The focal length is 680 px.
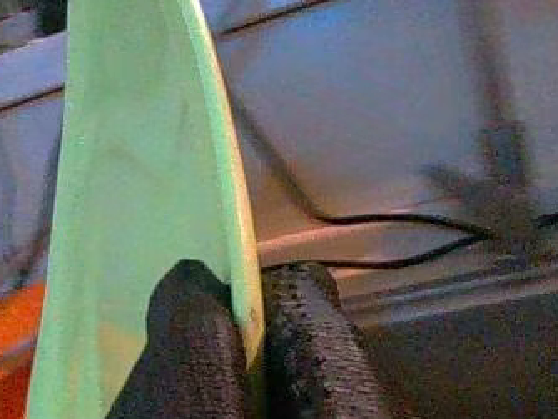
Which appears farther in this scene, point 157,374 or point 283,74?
point 283,74

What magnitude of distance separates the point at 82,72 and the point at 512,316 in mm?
316

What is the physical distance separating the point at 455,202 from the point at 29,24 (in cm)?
37.2

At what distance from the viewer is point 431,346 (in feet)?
1.416

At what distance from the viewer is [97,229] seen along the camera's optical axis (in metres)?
0.204

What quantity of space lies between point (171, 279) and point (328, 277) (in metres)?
0.020

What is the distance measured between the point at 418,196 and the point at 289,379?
1.435 feet

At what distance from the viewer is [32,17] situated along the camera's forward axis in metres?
0.558

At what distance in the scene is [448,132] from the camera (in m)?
0.486

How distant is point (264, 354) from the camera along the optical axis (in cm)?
7.7

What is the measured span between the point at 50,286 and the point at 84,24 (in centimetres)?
8.7

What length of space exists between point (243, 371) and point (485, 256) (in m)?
0.423

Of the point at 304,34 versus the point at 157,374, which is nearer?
the point at 157,374

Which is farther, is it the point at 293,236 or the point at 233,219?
the point at 293,236

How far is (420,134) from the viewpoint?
0.488 metres

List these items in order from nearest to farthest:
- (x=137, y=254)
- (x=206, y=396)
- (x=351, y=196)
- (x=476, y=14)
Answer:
(x=206, y=396), (x=137, y=254), (x=476, y=14), (x=351, y=196)

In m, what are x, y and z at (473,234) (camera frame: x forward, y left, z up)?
(0.473, -0.129, -0.018)

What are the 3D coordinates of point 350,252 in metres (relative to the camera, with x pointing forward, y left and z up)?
(0.506, -0.051, -0.033)

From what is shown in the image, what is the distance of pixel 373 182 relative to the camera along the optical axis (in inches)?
19.63

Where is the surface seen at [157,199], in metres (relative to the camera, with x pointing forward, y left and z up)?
(0.171, 0.031, 0.003)

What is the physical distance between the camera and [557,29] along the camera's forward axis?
463mm

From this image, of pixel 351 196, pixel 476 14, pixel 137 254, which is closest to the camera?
pixel 137 254

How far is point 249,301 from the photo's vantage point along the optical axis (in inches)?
3.06
